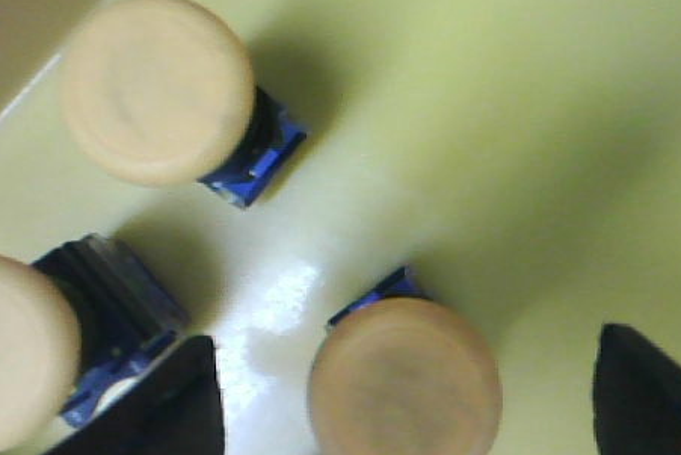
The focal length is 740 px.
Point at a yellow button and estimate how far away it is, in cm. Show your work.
Pixel: (403, 383)
Edge pixels: (315, 434), (493, 363)
Span in pixels = √((493 - 315)² + (434 - 363)²) = 192 px
Actual span ≈ 3.6 cm
Distance = focal length · actual span / span in pixels = 740 · 3.6 / 192 = 13.9 cm
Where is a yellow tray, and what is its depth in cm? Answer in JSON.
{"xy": [585, 74], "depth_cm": 22.1}
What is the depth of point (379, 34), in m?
0.223
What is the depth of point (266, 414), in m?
0.217
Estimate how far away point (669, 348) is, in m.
0.216
